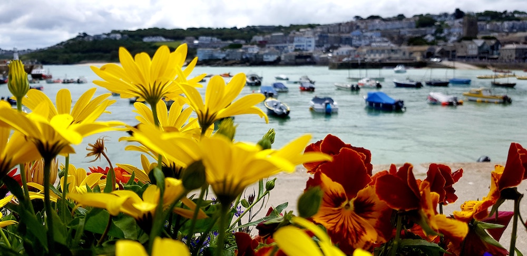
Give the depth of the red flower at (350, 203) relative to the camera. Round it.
It's about 37 centimetres away.
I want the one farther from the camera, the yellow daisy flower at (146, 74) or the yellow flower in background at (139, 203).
The more distant is the yellow daisy flower.
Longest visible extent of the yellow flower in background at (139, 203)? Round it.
I'd say 7 centimetres.
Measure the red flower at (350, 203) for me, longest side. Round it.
It comes to about 6 centimetres.
